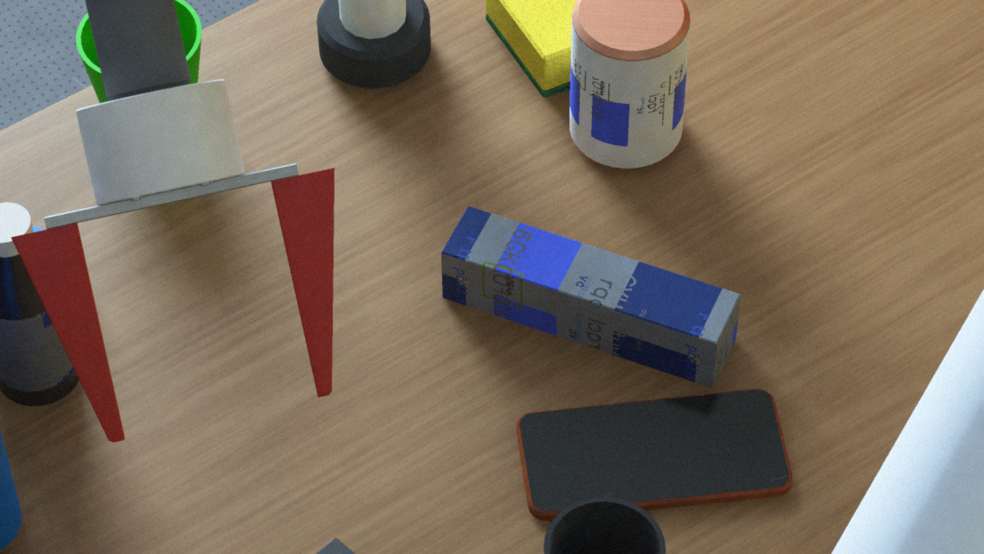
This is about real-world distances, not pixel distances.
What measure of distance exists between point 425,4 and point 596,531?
1.523 ft

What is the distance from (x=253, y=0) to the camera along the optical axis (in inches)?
118.23

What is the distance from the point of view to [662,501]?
154.9 centimetres

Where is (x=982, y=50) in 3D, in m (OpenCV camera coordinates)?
(0.331, -0.153, 1.787)

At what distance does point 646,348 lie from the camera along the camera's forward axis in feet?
5.27

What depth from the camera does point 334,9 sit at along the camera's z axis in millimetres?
1766

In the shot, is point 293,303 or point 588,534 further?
point 293,303

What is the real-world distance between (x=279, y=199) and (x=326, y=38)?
0.49 meters

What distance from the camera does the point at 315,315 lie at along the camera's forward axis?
128.5 centimetres

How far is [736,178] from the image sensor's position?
1.72 meters

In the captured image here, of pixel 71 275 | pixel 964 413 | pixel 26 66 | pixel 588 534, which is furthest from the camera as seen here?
pixel 26 66

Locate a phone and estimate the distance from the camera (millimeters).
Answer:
(655, 452), 1570 millimeters

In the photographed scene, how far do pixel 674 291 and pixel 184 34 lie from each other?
14.65 inches

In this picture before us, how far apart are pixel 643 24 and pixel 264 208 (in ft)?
0.89

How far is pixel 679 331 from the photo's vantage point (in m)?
1.58

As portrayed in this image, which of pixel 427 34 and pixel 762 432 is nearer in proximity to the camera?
pixel 762 432

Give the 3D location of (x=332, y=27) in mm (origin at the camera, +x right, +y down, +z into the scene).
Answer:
(-106, -165, 1756)

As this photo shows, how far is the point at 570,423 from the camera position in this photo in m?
1.58

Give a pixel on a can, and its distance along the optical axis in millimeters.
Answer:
(628, 79), 1651 millimeters
